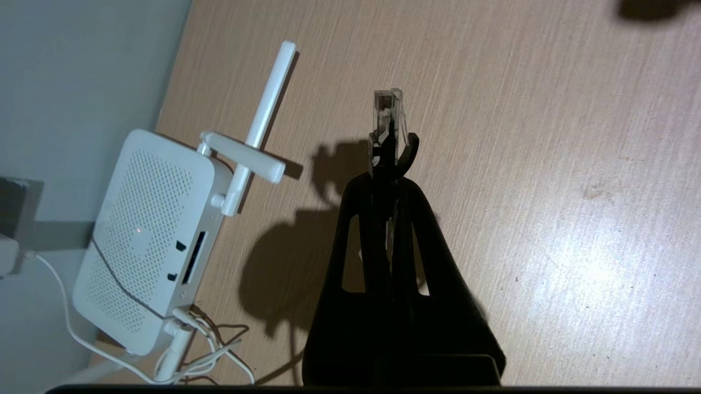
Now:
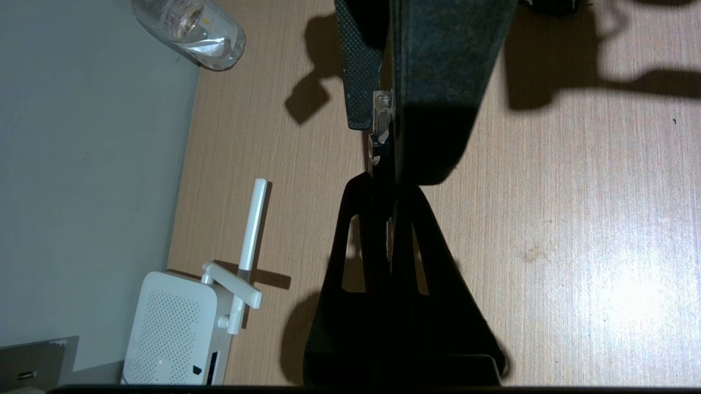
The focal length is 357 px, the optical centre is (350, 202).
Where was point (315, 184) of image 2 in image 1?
[354, 64]
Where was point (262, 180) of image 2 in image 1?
[290, 44]
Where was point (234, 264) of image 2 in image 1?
[238, 138]
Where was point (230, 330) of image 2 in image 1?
[224, 211]
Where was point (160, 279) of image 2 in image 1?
[147, 140]
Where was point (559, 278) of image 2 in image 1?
[617, 222]
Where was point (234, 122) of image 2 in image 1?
out of view
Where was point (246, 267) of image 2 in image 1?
[254, 144]
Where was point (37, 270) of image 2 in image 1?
out of view
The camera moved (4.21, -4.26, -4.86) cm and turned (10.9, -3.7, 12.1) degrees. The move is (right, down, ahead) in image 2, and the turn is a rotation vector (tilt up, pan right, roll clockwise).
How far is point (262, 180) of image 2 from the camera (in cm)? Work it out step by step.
In image 1: (290, 44)
Lens distortion: small
Corrected for the turn = (290, 44) rotated by (-10.9, 3.7, -12.1) degrees = (294, 133)
Parallax in y = 133 - 180 = -47 px
Pixels from centre = 133 - 202 = -69 px
Depth = (focal length × move down - pixels from centre × move ahead) / parallax = (357 × (-4.26) - (-69) × (-4.86)) / (-47) = (-1520.82 - 335.34) / (-47) = -1856.16 / (-47) = 39.5 cm
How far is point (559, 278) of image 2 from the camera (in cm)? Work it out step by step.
In image 1: (617, 222)
Lens distortion: small
Corrected for the turn = (617, 222) rotated by (-10.9, 3.7, -12.1) degrees = (664, 230)
Parallax in x = 664 - 559 = 105 px
Pixels from centre = 664 - 350 = 314 px
Depth = (focal length × move right - pixels from centre × move ahead) / parallax = (357 × 4.21 - 314 × (-4.86)) / 105 = (1502.97 - (-1526.04)) / 105 = 3029.01 / 105 = 28.8 cm
